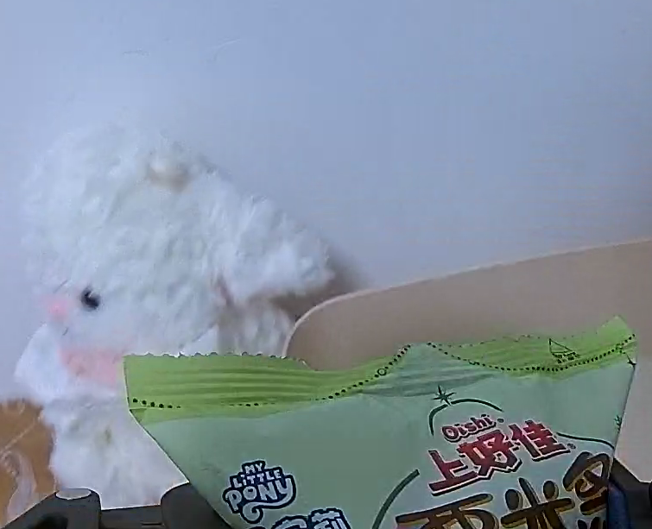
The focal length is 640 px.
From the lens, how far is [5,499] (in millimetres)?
361

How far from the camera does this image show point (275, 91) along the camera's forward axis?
31.4cm

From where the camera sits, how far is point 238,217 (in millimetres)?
276

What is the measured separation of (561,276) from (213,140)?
0.205m

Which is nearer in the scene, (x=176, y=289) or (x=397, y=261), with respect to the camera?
(x=176, y=289)

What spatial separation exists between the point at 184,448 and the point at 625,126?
1.085 ft

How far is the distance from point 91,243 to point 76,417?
4.70 inches

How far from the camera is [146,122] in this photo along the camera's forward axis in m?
0.316

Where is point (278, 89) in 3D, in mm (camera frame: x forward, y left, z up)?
(313, 26, 87)

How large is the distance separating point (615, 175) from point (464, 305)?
129mm

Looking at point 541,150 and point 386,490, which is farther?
point 541,150

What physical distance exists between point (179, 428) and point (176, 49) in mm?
237

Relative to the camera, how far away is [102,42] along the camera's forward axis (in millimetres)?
284

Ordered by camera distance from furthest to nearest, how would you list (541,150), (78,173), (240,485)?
(541,150) > (78,173) > (240,485)

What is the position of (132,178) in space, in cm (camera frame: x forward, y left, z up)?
(25.8, 8.1, 3.6)

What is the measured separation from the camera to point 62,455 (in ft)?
1.130

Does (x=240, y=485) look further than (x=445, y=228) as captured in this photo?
No

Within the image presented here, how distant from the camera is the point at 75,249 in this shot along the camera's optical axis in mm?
262

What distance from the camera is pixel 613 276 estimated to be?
0.351 meters

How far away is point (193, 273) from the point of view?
27.2 cm

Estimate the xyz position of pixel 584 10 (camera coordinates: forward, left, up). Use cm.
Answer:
(29.1, -12.5, 13.2)

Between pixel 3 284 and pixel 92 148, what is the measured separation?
171 millimetres

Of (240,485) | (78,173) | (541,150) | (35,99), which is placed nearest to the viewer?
(240,485)
